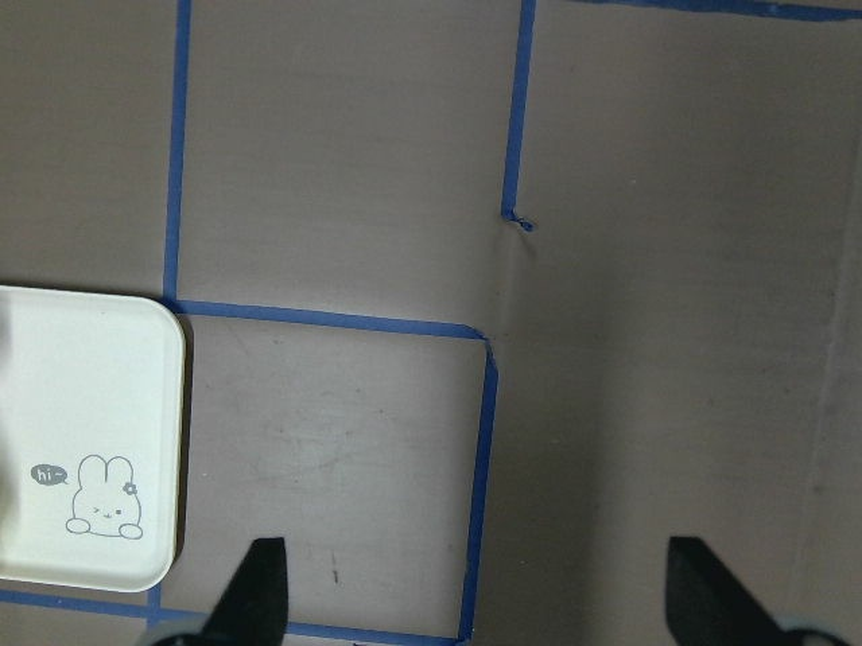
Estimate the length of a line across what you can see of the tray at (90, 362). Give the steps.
Actual size: about 22.7 cm
Opposite edges: (81, 585), (93, 294)
Size in pixels = sqrt((93 - 81)^2 + (585 - 294)^2) = 291 px
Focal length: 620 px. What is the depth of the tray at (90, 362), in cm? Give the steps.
Distance from the camera = focal length * actual size / size in pixels = 620 * 22.7 / 291 = 48.4 cm
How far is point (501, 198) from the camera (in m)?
0.445
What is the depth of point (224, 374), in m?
0.464
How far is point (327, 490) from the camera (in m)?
0.470
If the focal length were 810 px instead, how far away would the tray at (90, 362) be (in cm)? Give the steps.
Distance from the camera = focal length * actual size / size in pixels = 810 * 22.7 / 291 = 63.2 cm
